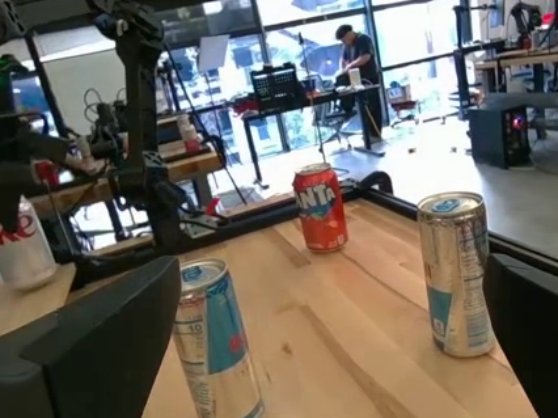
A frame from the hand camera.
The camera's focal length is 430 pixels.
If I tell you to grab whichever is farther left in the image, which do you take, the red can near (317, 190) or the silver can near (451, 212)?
The red can.

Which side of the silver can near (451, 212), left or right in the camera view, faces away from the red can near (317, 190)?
Right.

